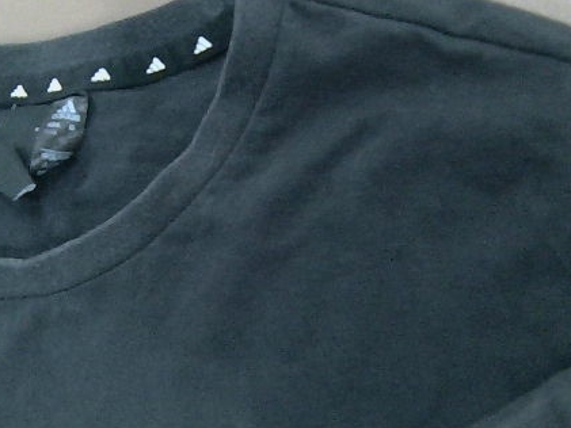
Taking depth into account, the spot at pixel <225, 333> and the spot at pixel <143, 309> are 3.1 centimeters apart.
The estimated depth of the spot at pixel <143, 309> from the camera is 21.4 centimeters.
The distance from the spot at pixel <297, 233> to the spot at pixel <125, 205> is 6.3 centimeters.
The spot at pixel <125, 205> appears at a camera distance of 22.0 centimeters.
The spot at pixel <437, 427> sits 18.8 centimeters from the camera.
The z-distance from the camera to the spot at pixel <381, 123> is 20.3 centimeters.
